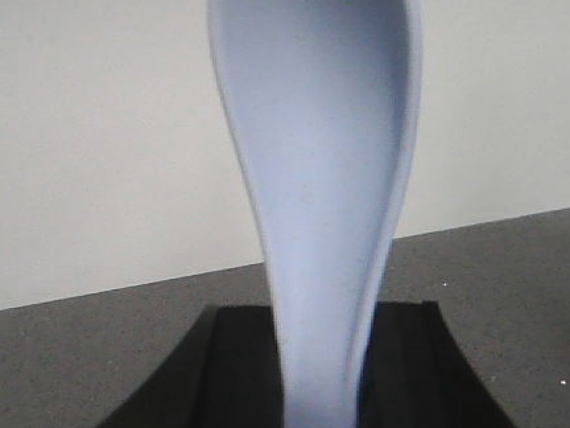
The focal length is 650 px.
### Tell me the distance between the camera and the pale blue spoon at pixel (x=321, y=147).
~12.0 cm.

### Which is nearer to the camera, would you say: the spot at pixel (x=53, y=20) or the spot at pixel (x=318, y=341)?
The spot at pixel (x=318, y=341).

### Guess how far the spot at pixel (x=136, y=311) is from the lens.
~73.6 cm.

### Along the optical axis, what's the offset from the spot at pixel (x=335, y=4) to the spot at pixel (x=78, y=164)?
~60.4 cm.

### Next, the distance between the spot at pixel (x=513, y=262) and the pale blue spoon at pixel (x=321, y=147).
~67.2 cm.

